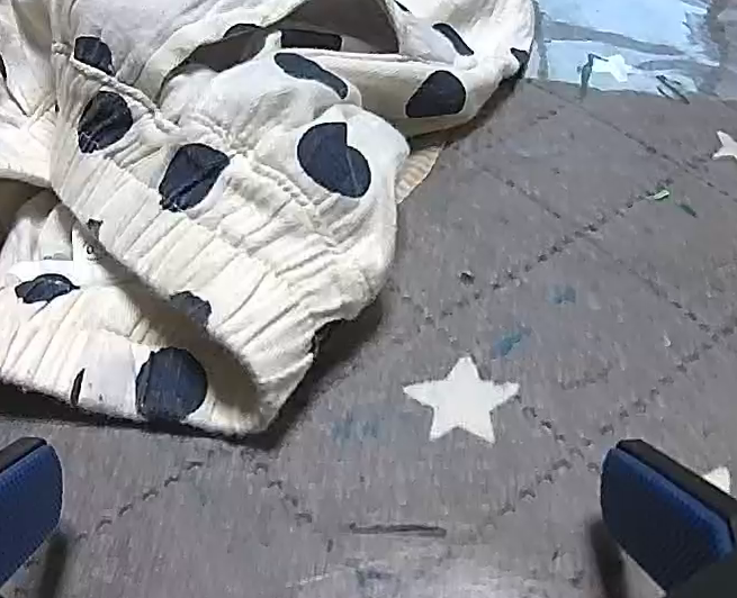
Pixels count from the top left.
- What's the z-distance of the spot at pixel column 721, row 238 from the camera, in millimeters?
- 230 millimeters.
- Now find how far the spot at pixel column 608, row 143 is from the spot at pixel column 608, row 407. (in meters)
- 0.116 meters.
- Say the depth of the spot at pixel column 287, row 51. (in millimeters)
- 229 millimeters.
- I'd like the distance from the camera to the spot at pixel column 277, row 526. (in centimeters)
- 16.3 centimeters.
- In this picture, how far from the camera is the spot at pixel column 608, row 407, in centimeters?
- 18.5 centimeters.
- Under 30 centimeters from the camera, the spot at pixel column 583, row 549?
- Yes.
